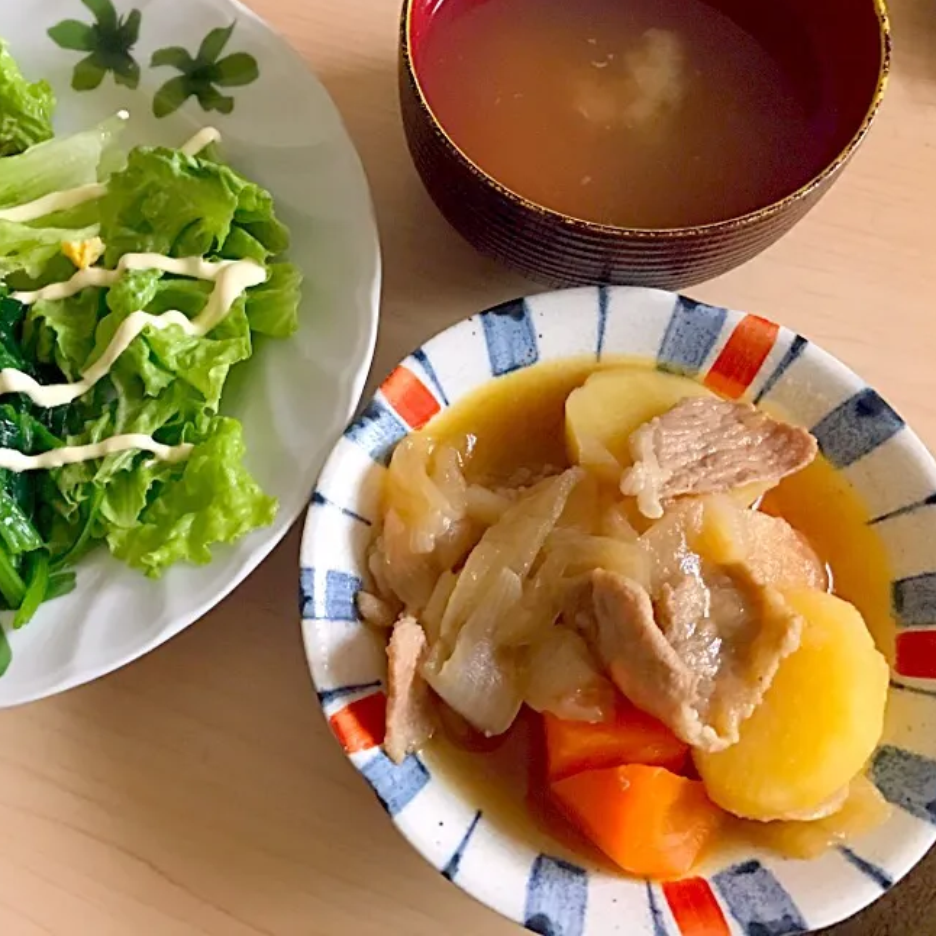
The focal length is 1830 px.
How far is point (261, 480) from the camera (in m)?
0.492
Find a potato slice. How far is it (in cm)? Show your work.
Position in the image: (806, 720)
Edges: (751, 819), (861, 616)
Size in the image = √((861 - 751)² + (819 - 616)²) = 231 px
Actual size ≈ 5.5 cm
Depth = focal length × actual size / size in the image = 1830 × 5.5 / 231 = 43.6 cm
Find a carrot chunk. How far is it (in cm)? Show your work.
Position in the image: (641, 817)
Edges: (552, 788), (710, 839)
Size in the image = √((710 - 552)² + (839 - 788)²) = 166 px
Actual size ≈ 3.9 cm
Depth = focal length × actual size / size in the image = 1830 × 3.9 / 166 = 43.0 cm
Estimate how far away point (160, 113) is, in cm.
55.8
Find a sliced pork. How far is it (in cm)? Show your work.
Position in the image: (693, 649)
Edges: (583, 620), (777, 670)
Size in the image = √((777 - 583)² + (670 - 620)²) = 200 px
Actual size ≈ 4.8 cm
Depth = focal length × actual size / size in the image = 1830 × 4.8 / 200 = 43.9 cm
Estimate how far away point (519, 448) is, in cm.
49.4
